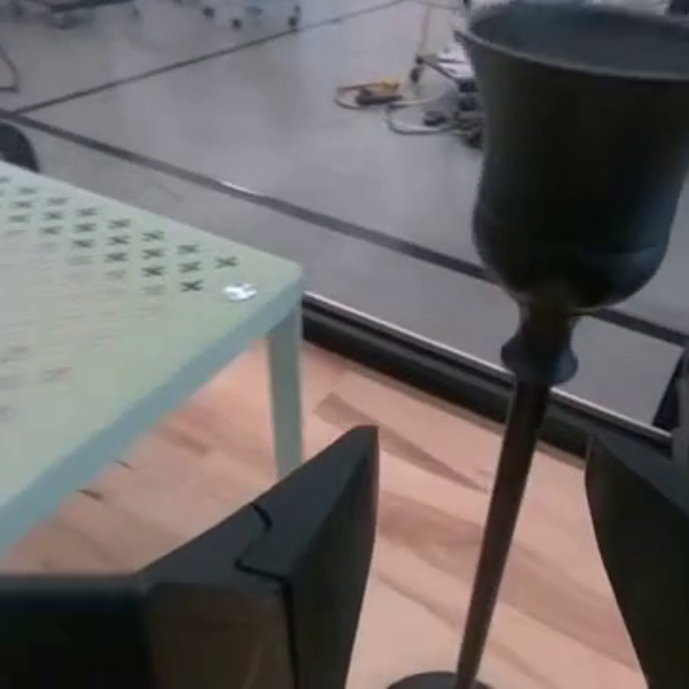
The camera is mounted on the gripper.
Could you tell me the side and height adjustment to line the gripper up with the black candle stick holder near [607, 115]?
0.007 meters right / 0.056 meters up
